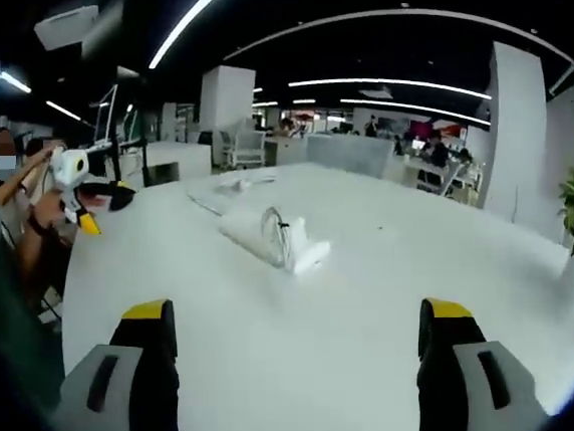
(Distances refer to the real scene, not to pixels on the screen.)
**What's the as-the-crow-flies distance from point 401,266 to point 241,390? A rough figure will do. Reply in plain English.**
Roughly 30 cm.

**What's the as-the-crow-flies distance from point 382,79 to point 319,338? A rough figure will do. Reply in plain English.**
Roughly 482 cm.

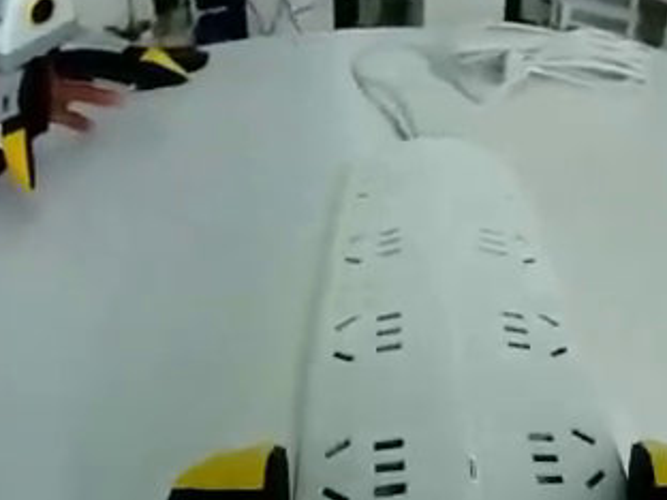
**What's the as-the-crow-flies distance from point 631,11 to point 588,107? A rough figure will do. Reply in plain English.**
Roughly 278 cm.

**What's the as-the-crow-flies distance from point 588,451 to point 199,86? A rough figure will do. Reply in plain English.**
Roughly 48 cm.

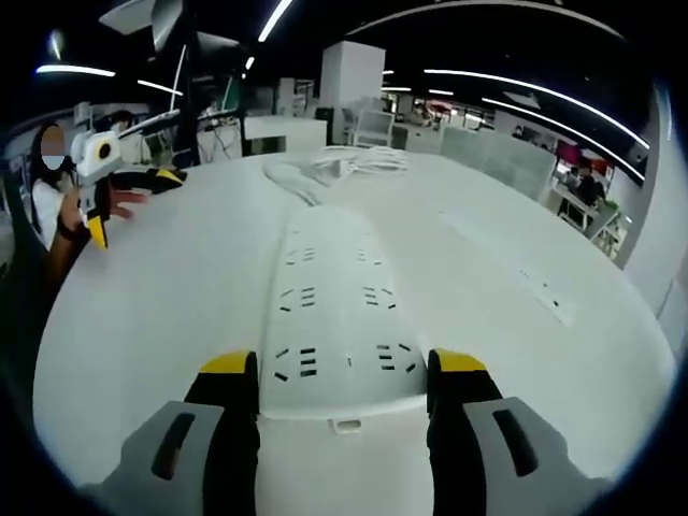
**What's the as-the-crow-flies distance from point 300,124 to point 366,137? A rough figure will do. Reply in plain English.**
Roughly 120 cm.

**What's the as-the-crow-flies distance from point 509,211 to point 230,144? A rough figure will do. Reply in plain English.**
Roughly 201 cm.

